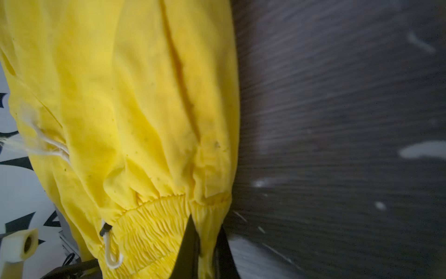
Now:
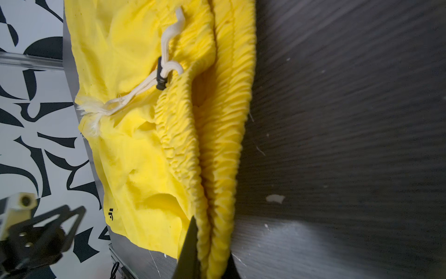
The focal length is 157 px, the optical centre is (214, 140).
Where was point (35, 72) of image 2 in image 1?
out of view
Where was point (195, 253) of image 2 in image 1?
on the gripper
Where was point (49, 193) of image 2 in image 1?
out of view
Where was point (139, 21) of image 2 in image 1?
out of view
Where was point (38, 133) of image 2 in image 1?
out of view
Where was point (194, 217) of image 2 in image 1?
moved
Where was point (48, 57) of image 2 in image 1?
out of view
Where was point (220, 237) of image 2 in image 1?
moved
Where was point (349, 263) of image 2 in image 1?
out of view
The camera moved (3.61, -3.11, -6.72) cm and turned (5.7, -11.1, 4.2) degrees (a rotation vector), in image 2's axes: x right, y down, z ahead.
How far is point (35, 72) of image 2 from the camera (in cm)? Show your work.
Match in image 1: out of view, so can't triangulate
Estimated depth ≈ 60.2 cm
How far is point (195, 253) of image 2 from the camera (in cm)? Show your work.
Match in image 1: it moves with the camera, so can't triangulate
Estimated depth ≈ 6.9 cm
